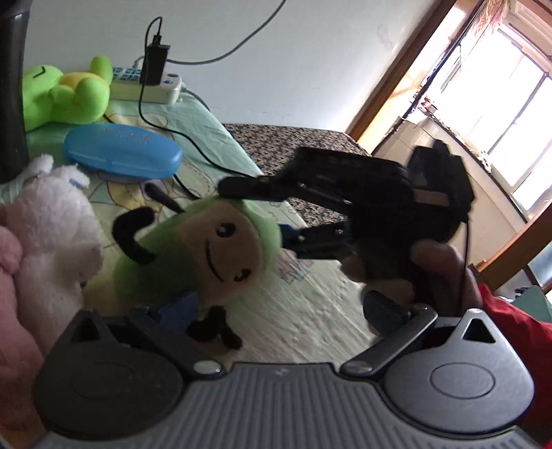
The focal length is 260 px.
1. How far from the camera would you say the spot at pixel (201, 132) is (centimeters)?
35.1
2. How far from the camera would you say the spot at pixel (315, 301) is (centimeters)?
24.7
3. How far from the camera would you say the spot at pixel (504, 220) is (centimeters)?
159.1
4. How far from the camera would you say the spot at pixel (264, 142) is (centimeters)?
69.6
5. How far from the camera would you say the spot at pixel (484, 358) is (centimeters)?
5.1
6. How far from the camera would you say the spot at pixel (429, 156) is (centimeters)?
18.2
